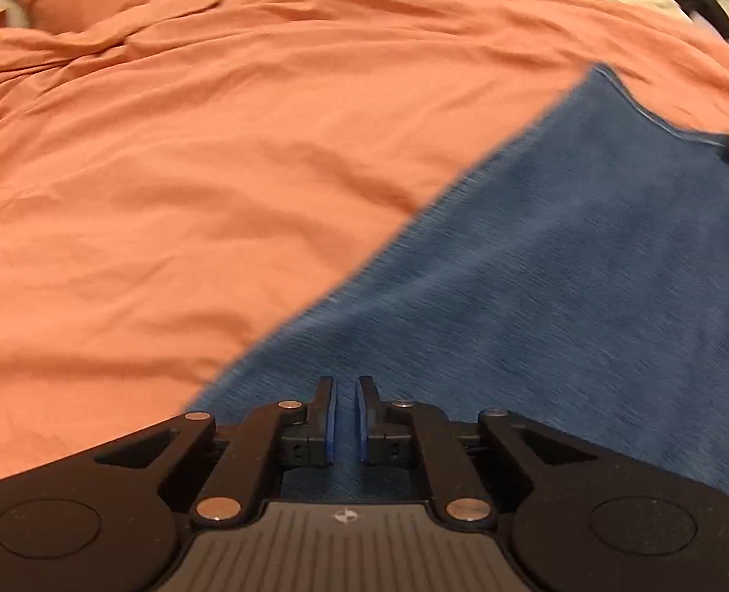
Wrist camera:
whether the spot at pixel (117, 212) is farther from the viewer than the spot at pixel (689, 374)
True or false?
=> True.
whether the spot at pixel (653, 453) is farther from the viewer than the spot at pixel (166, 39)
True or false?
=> False.
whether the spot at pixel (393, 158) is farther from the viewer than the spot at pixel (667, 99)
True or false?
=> False.
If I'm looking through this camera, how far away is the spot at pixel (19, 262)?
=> 223 millimeters.
